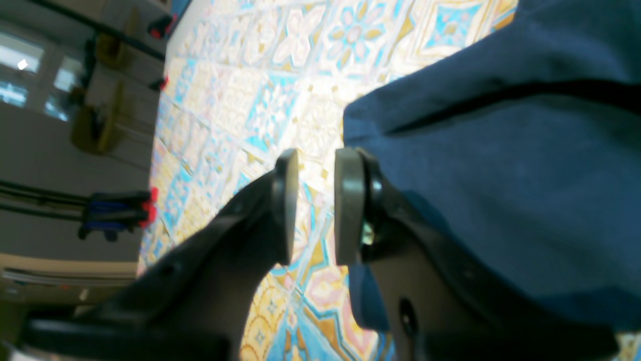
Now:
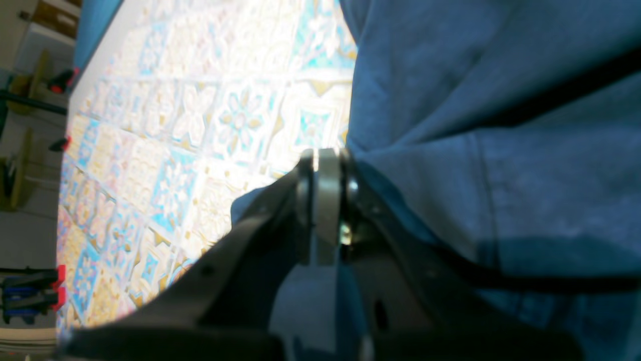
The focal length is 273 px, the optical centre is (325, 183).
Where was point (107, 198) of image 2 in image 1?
[201, 127]
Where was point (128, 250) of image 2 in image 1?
[220, 171]
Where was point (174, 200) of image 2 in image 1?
[271, 121]
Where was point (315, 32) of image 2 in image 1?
out of view
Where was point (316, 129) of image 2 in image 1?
[459, 26]
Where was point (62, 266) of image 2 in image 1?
[155, 189]
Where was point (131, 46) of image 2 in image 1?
out of view
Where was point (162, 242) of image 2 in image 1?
[255, 162]
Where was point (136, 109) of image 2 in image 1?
[234, 42]
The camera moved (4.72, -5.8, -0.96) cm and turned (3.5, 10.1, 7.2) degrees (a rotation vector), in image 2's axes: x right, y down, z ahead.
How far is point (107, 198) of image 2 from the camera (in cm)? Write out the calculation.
Match in image 1: (201, 127)
Lens distortion: small
Corrected for the turn = (201, 127) rotated by (-3.5, -10.1, -7.2) degrees = (133, 160)
Shift in y = 160 − 198 = -38 px
Pixels from centre = 160 − 183 = -23 px
Depth = (focal length × move down − pixels from centre × move ahead) ÷ shift = (273 × (-5.8) − (-23) × (-0.96)) ÷ (-38) = (-1583.4 − 22.08) ÷ (-38) = -1605.48 ÷ (-38) = 42.2 cm
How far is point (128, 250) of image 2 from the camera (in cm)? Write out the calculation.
Match in image 1: (220, 171)
Lens distortion: small
Corrected for the turn = (220, 171) rotated by (-3.5, -10.1, -7.2) degrees = (160, 205)
Shift in y = 205 − 250 = -45 px
Pixels from centre = 205 − 183 = 22 px
Depth = (focal length × move down − pixels from centre × move ahead) ÷ shift = (273 × (-5.8) − 22 × (-0.96)) ÷ (-45) = (-1583.4 − (-21.12)) ÷ (-45) = -1562.28 ÷ (-45) = 34.7 cm
